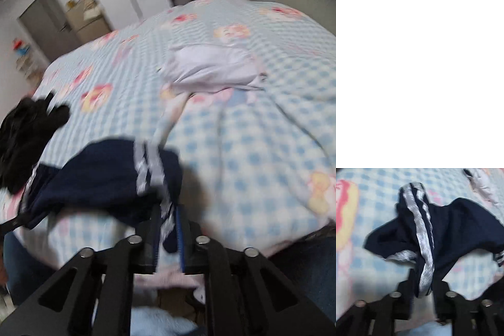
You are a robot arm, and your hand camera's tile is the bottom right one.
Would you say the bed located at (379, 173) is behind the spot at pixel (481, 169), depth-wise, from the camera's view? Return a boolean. false
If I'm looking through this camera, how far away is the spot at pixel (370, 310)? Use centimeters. 7.1cm
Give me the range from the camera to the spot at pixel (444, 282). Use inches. 4.1in
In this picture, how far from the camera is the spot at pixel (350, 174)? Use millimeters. 134mm
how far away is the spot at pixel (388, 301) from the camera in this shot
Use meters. 0.075m
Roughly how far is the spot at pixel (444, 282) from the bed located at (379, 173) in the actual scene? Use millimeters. 202mm
